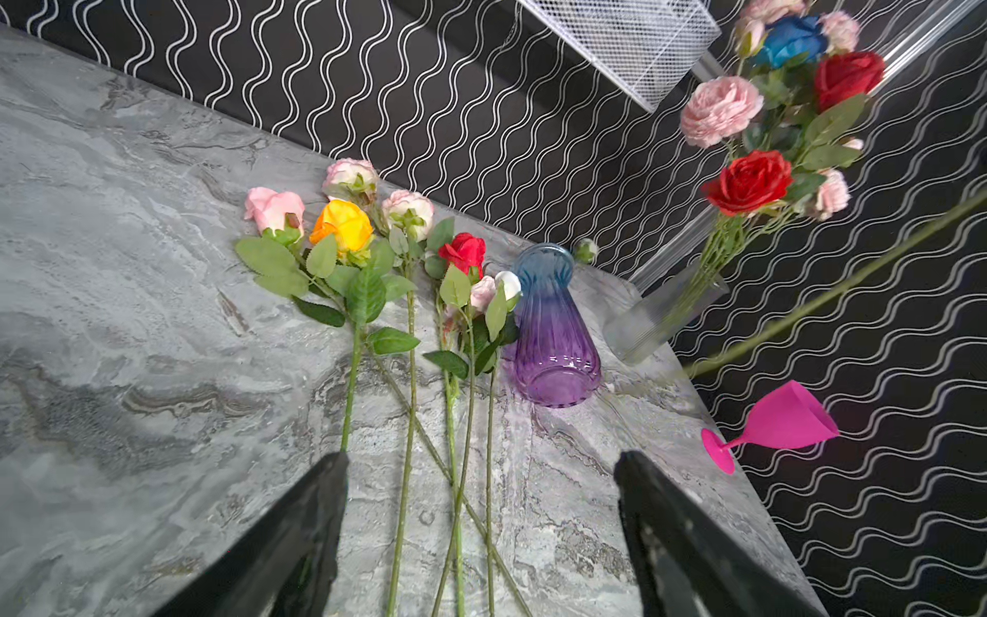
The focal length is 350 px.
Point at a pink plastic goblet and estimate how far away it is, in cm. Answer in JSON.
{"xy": [789, 422], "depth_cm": 52.8}
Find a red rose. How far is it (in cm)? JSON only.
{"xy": [755, 181], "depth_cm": 38.3}
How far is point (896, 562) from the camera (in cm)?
49.9
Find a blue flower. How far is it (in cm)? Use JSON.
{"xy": [797, 37], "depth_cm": 36.8}
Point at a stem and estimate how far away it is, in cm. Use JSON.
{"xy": [385, 371], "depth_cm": 36.0}
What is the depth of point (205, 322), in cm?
29.6
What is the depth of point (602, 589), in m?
0.344
